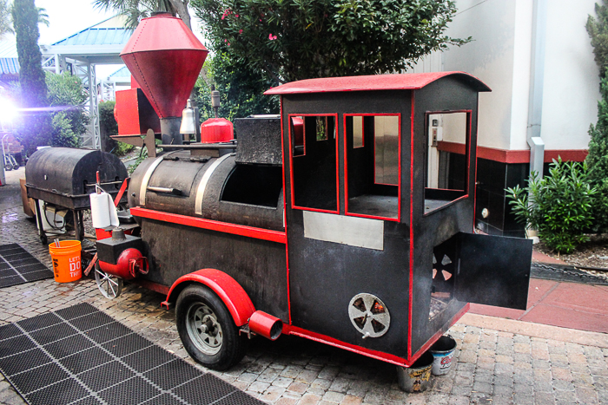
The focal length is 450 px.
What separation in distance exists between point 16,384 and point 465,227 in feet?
14.2

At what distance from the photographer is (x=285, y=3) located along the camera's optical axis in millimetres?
7059

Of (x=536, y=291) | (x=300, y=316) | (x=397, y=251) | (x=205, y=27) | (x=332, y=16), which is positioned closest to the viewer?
(x=397, y=251)

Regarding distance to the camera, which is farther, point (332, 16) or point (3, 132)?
point (3, 132)

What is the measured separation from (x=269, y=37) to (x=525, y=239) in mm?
5829

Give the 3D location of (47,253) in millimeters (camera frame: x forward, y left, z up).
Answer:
(8227, 4647, -928)

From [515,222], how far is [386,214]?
5.07m

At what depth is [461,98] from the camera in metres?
3.84

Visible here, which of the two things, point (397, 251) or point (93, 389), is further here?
point (93, 389)

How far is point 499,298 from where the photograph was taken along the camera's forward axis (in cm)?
379

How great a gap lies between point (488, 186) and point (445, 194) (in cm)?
433

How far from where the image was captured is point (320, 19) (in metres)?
7.32

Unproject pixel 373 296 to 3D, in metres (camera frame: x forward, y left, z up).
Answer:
(3.41, -0.52, -0.70)

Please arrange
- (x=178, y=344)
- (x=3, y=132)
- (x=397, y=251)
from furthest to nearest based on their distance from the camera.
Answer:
(x=3, y=132), (x=178, y=344), (x=397, y=251)

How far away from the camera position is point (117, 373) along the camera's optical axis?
426 centimetres

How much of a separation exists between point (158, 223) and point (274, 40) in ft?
14.0

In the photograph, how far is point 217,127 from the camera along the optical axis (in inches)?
208

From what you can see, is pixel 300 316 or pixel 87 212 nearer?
pixel 300 316

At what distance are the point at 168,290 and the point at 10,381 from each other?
1.62m

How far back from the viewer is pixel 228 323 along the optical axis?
13.3ft

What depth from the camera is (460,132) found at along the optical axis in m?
9.68

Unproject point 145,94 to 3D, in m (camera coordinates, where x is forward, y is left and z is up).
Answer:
(5.82, 2.03, 1.39)

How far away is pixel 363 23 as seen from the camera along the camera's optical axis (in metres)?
6.86
